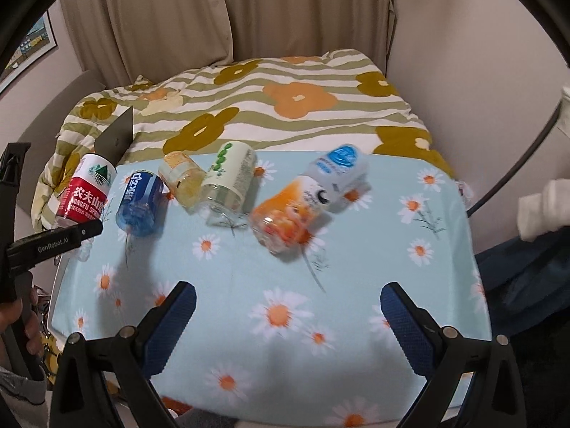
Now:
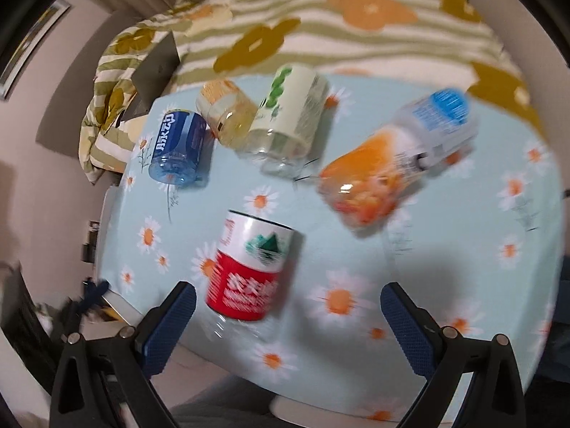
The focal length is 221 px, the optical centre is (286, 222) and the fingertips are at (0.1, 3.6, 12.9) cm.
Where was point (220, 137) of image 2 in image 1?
[177, 194]
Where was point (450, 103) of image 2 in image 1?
[343, 154]
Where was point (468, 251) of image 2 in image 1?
[380, 258]
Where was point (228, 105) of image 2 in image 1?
[185, 169]
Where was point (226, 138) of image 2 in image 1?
[181, 195]
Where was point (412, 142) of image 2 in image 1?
[314, 183]
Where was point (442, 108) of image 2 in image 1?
[337, 158]
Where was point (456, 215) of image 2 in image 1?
[362, 234]
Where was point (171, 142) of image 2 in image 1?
[137, 195]
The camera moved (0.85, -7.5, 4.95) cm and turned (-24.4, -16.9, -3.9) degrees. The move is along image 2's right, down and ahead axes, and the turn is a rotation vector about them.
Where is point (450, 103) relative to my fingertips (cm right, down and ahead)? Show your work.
In image 1: (343, 154)
Lens distortion: too large to triangulate
Depth ≈ 12.9 cm
Right of the camera ≈ 14.0 cm
Down from the camera ≈ -10.1 cm
From the fingertips = (right, down, depth) − fingertips = (14.0, -10.1, 12.9) − (0.1, 3.6, 12.9) = (13.9, -13.7, 0.0) cm
Would the fingertips close on that exact spot? no
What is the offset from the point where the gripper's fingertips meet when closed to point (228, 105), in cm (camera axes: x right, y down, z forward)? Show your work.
In image 1: (185, 169)
Lens distortion: too large to triangulate
Depth ≈ 20.2 cm
Right of the camera ≈ -6.0 cm
Down from the camera ≈ -12.2 cm
From the fingertips = (right, down, depth) − fingertips = (-6.0, -12.2, 20.2) − (0.1, 3.6, 12.9) = (-6.1, -15.8, 7.3) cm
Would the fingertips close on that exact spot? no
